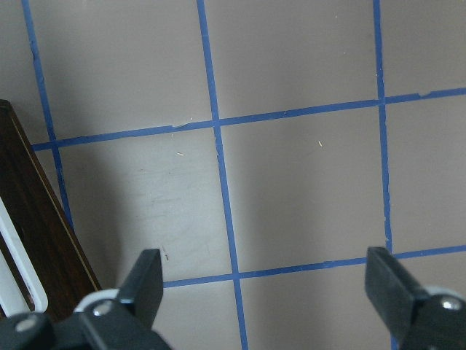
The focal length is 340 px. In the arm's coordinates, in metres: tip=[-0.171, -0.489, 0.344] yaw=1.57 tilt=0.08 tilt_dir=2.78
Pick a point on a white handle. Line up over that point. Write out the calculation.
White handle: pixel (10, 302)
Spot straight below the gripper: (246, 168)
Gap right in the image ~ -0.238 m
Gap up in the image ~ -0.107 m
Image right, in the arm's axes = (cos(yaw), sin(yaw)) = (cos(1.57), sin(1.57)) = (0.001, 1.000)
Image up, in the arm's axes = (-sin(yaw), cos(yaw)) = (-1.000, 0.001)
Move = gap right * image right + gap up * image up = -0.238 * (0.001, 1.000) + (-0.107) * (-1.000, 0.001) = (0.107, -0.238) m
Target = tip + move = (-0.171, -0.489) + (0.107, -0.238) = (-0.064, -0.727) m
Distance to move = sqrt(0.107**2 + (-0.238)**2) = 0.261 m
Lined up already (within 0.02 m)? 0.261 >= 0.02, so no
